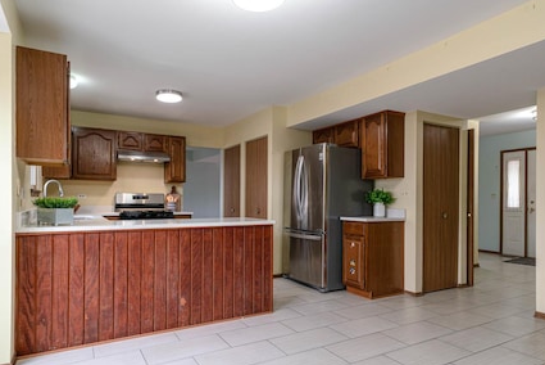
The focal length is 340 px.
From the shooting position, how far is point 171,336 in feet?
8.88

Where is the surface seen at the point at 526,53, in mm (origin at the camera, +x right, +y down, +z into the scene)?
(1825, -915, 2671)

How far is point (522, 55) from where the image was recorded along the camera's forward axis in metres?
2.71

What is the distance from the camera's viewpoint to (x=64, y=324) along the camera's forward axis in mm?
2395

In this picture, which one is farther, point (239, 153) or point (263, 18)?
point (239, 153)

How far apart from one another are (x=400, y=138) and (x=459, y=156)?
3.40 ft

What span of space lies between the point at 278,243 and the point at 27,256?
132 inches

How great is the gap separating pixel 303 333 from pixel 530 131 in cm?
655

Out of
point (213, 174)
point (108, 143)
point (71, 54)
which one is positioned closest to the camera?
point (71, 54)

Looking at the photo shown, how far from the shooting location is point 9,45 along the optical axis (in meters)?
2.20

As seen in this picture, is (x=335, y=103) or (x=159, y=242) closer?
(x=159, y=242)

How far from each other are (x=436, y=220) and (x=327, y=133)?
1.90 metres

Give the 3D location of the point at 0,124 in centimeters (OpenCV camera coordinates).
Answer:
(-174, -37, 213)

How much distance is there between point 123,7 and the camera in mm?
2533

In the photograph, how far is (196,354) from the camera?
237cm

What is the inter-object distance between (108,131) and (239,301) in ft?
11.9

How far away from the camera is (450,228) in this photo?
4.60 meters

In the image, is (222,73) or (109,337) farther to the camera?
(222,73)

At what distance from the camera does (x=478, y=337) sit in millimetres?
2816

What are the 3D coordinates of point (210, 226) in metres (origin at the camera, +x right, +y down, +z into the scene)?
(-0.57, 0.42, 3.08)

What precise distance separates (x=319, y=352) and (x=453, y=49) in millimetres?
2659

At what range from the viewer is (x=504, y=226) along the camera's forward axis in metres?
7.22

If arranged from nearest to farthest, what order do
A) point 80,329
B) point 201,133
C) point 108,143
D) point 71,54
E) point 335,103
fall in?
point 80,329
point 71,54
point 335,103
point 108,143
point 201,133
